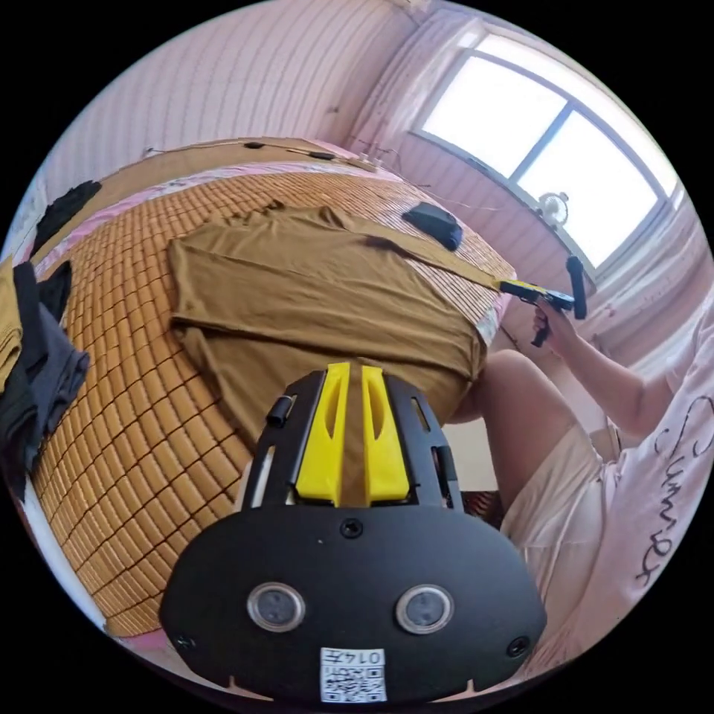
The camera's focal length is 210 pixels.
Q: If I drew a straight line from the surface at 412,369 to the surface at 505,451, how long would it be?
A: Best guess: 8.9 in.
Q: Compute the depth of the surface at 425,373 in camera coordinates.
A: 11.7 in, roughly.
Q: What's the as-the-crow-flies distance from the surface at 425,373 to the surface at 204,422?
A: Looks like 11.1 in.
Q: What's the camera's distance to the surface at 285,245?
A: Its depth is about 12.8 in.
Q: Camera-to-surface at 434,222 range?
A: It's 22.5 in away.
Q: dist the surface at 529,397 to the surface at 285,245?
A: Roughly 20.2 in.
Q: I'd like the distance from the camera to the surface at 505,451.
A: 11.5 in from the camera.
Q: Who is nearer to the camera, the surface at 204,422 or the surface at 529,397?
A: It looks like the surface at 204,422 is nearer.
